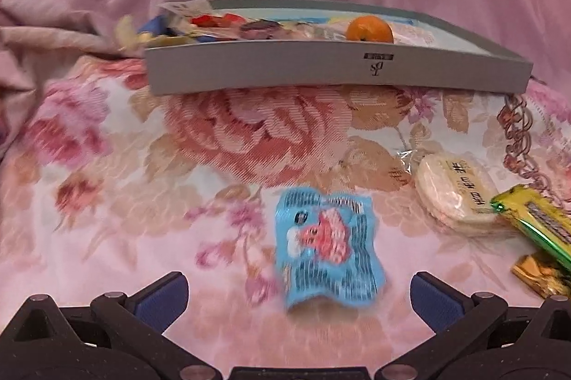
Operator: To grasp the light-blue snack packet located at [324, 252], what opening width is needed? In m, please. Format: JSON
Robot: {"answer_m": 0.059}
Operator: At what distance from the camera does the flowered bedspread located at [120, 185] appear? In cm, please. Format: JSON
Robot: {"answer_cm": 23.2}
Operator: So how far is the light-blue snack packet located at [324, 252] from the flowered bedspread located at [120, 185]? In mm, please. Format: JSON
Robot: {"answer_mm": 157}
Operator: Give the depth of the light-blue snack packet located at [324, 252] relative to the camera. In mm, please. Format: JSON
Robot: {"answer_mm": 190}
